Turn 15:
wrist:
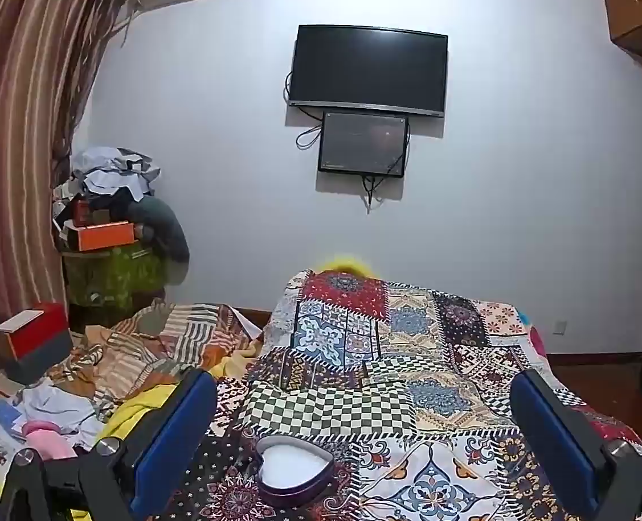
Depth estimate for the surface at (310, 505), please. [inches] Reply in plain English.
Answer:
The surface at (310, 505) has a depth from the camera of 13.1 in.
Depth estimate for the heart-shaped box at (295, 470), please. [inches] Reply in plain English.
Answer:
The distance from the camera to the heart-shaped box at (295, 470) is 14.4 in.
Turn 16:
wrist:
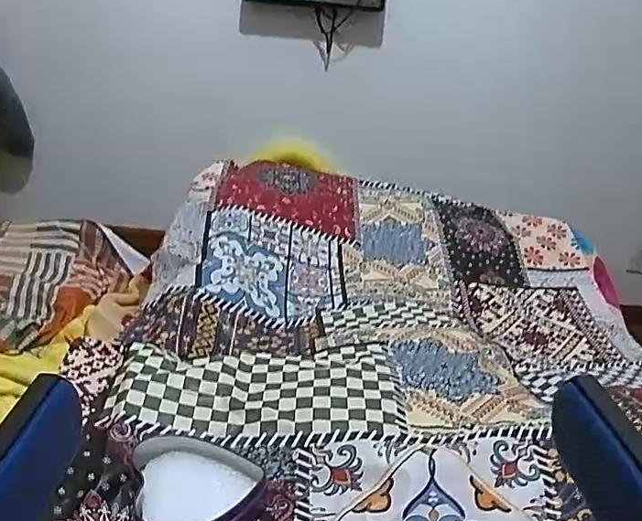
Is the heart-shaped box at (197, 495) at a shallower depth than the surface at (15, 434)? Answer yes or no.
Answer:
no
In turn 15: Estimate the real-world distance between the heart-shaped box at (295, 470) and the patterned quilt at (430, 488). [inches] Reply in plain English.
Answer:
From the heart-shaped box at (295, 470) to the patterned quilt at (430, 488) it is 6.8 in.
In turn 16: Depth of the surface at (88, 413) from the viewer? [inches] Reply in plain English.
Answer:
The surface at (88, 413) lies at roughly 17.7 in from the camera.
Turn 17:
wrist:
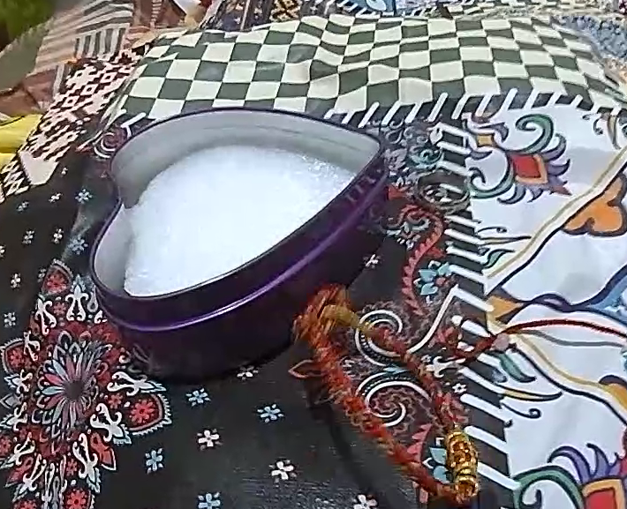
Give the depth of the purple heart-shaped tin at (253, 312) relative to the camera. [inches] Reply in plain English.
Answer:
The camera is separated from the purple heart-shaped tin at (253, 312) by 5.8 in.
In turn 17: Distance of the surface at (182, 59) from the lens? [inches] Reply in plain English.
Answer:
The range from the camera to the surface at (182, 59) is 10.7 in.
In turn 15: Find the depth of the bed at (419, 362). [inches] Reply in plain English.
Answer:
The distance from the camera to the bed at (419, 362) is 28.7 in.
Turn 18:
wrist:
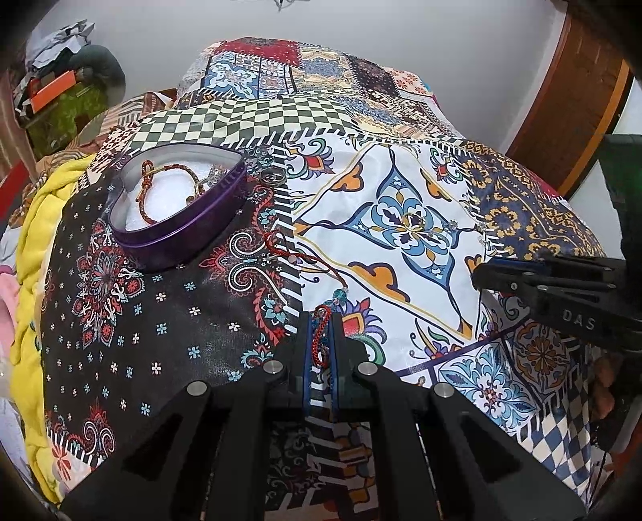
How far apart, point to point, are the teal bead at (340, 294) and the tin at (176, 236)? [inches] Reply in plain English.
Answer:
Going straight from the teal bead at (340, 294) to the tin at (176, 236) covers 3.8 in.
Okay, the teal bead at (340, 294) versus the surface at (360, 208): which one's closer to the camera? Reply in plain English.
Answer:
In the depth comparison of the teal bead at (340, 294) and the surface at (360, 208), the closer one is the teal bead at (340, 294).
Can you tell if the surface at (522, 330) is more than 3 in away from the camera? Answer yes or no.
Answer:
yes
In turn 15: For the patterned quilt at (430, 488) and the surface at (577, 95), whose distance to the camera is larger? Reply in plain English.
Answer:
Checking the patterned quilt at (430, 488) against the surface at (577, 95), the farther from the camera turns out to be the surface at (577, 95).
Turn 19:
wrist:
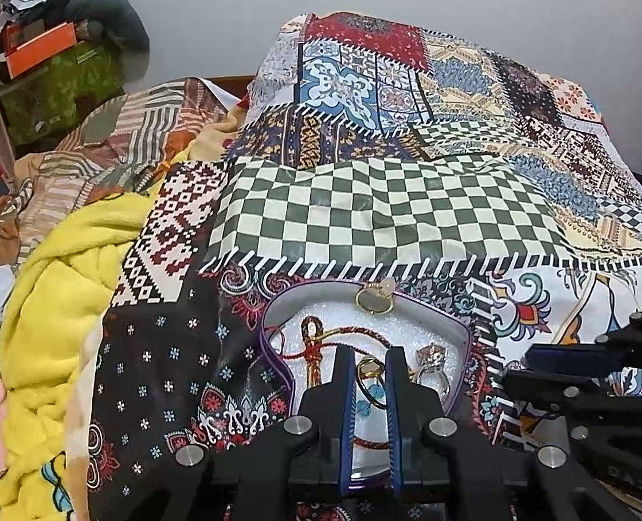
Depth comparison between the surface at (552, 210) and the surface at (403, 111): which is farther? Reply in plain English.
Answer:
In terms of distance to the camera, between the surface at (552, 210) and the surface at (403, 111) the larger belongs to the surface at (403, 111).
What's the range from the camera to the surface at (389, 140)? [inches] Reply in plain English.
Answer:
The depth of the surface at (389, 140) is 17.7 in.
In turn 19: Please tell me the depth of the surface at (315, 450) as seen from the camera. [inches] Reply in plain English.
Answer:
The z-distance from the camera to the surface at (315, 450) is 2.9 in.
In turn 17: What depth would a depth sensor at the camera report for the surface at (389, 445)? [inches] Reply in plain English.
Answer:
The camera depth at the surface at (389, 445) is 5.1 in.
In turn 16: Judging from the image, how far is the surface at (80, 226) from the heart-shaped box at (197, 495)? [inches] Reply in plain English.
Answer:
Between the surface at (80, 226) and the heart-shaped box at (197, 495), the distance is 35.5 in.
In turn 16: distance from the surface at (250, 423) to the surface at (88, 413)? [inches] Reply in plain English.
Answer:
The 3D distance between the surface at (250, 423) and the surface at (88, 413) comes to 5.6 in.
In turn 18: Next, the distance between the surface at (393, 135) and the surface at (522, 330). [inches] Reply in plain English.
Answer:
The 3D distance between the surface at (393, 135) and the surface at (522, 330) comes to 9.2 in.
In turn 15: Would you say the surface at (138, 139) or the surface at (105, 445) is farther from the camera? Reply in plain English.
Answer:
When the surface at (138, 139) and the surface at (105, 445) are compared by camera distance, the farther is the surface at (138, 139).
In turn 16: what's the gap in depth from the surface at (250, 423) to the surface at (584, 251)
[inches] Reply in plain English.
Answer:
The range offset of the surface at (584, 251) beyond the surface at (250, 423) is 20.1 in.
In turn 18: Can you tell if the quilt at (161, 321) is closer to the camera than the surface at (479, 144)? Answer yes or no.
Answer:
yes
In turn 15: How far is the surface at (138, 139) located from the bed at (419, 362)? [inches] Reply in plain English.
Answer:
The 3D distance between the surface at (138, 139) and the bed at (419, 362) comes to 73.9 in.
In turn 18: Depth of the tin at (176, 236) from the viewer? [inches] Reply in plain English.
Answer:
The tin at (176, 236) has a depth from the camera of 4.7 in.
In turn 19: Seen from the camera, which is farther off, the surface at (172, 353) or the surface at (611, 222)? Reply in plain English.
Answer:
Of the surface at (172, 353) and the surface at (611, 222), the one sitting further away is the surface at (611, 222).
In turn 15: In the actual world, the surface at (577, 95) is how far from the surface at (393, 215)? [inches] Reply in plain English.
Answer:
The 3D distance between the surface at (577, 95) and the surface at (393, 215) comes to 49.7 in.
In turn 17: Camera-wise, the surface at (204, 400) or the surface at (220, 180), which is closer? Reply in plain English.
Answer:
From the camera's viewpoint, the closer of the surface at (204, 400) and the surface at (220, 180) is the surface at (204, 400).
